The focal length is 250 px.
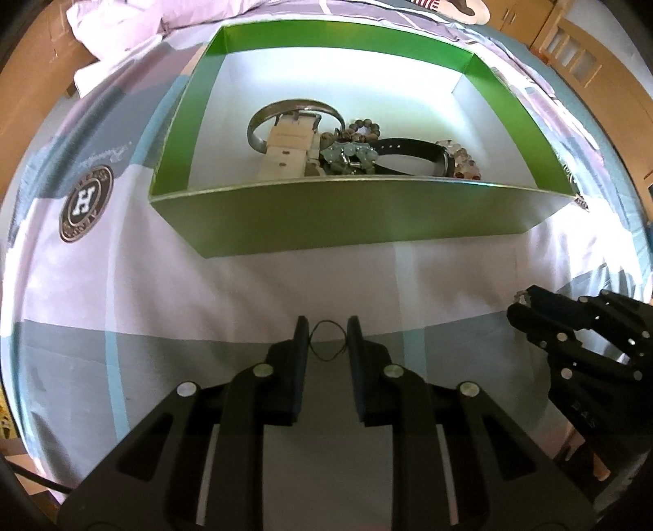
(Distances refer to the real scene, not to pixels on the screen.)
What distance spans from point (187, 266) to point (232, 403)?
0.11 m

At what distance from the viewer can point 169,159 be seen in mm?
95

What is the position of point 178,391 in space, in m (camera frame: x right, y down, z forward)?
(-0.048, 0.043, 0.063)

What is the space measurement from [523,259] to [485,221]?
79 millimetres

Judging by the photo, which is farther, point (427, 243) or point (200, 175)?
point (427, 243)

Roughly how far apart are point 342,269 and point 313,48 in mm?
221

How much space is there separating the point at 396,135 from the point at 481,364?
20.3cm

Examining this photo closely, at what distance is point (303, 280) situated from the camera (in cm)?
15.2

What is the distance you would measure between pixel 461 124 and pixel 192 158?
0.885 feet

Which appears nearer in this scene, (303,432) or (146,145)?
(303,432)

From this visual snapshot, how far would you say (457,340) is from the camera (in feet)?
0.49

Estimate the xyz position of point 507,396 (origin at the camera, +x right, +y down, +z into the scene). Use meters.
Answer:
(0.144, 0.108, 0.138)

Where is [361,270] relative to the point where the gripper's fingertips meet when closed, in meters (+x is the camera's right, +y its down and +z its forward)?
(0.023, -0.028, 0.028)

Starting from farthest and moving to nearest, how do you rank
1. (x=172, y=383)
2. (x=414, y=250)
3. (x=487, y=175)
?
(x=487, y=175) > (x=414, y=250) > (x=172, y=383)

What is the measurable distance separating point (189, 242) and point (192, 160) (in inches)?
1.98

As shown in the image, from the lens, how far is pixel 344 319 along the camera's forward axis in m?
0.15

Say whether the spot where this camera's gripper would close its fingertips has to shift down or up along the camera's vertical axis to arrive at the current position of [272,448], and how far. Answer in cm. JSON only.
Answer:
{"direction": "down", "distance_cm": 7.8}

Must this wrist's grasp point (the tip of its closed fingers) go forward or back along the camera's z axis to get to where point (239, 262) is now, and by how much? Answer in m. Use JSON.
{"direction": "forward", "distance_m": 0.021}

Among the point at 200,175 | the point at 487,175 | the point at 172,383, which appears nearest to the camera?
the point at 172,383

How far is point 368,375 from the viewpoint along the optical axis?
0.257 feet

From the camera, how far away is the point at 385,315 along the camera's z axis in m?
0.15

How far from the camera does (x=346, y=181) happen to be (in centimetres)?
9.2

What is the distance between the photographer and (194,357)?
0.13 meters

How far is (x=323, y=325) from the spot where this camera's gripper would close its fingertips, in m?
0.01

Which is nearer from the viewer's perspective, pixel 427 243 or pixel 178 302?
pixel 178 302

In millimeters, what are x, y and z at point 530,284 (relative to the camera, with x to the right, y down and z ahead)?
(183, 23, 169)

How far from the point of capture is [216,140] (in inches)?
7.01
